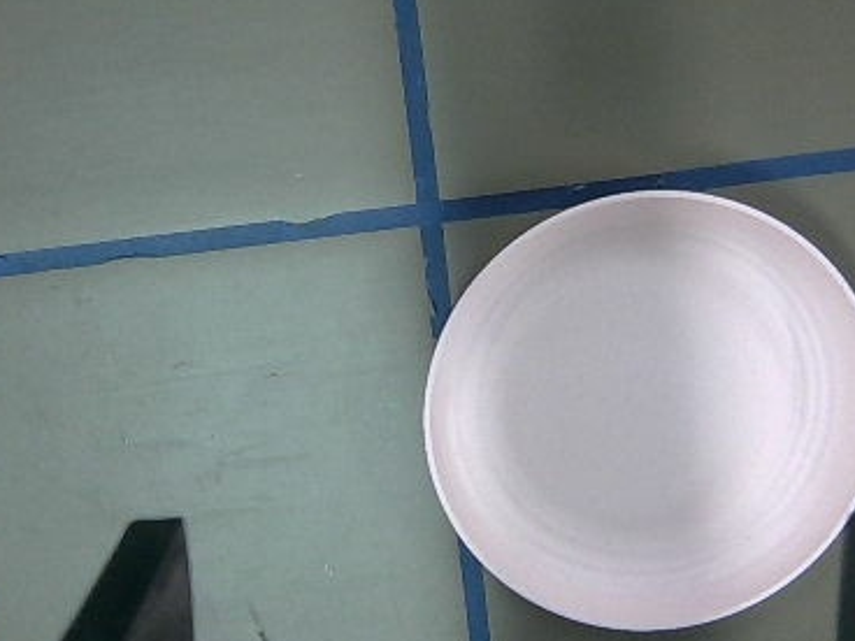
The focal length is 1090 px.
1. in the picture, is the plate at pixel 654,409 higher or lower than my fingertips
higher
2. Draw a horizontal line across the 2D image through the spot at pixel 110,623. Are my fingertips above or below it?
above
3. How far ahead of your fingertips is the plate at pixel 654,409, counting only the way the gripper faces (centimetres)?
roughly 32.4 centimetres
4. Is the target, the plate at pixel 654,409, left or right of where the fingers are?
right
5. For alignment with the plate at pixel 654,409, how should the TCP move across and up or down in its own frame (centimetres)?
8.0 centimetres right; 8.7 centimetres down
